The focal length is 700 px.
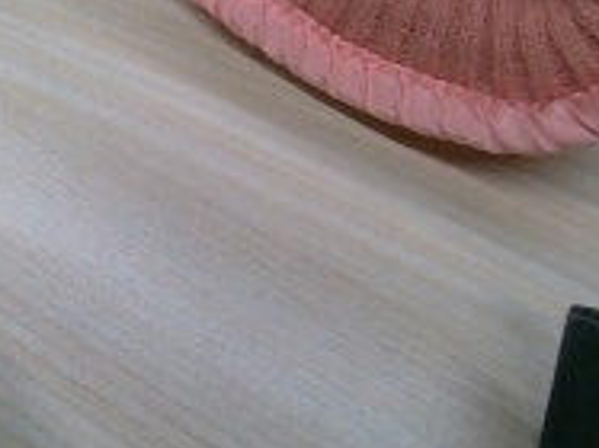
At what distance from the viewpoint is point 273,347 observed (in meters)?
0.107

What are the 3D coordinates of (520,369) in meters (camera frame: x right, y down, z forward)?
(0.033, 0.022, 0.113)

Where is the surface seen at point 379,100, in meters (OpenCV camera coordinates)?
(0.013, -0.021, 0.126)

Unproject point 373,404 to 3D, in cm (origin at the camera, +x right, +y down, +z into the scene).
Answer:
(1.1, 2.7, 10.6)

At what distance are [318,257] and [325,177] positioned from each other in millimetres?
16

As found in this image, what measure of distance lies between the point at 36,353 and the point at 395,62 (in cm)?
7.6

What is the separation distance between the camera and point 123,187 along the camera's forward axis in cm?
11.8

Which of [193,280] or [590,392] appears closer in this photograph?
[590,392]

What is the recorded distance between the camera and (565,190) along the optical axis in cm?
13.3

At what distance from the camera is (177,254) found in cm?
11.3

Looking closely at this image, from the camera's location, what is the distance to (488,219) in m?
0.127

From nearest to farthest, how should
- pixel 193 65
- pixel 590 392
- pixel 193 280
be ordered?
pixel 590 392 < pixel 193 280 < pixel 193 65

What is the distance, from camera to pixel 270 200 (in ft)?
0.398

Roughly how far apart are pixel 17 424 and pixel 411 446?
0.057 meters

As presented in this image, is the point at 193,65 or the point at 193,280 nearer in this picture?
the point at 193,280

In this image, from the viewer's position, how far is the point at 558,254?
125 millimetres

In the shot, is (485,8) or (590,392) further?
(485,8)

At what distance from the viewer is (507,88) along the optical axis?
0.392 ft

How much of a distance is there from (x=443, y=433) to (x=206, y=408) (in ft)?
0.114

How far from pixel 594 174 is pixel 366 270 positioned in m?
0.046

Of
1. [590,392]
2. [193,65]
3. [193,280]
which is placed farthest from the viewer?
[193,65]

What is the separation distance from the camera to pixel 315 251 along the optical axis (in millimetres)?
118
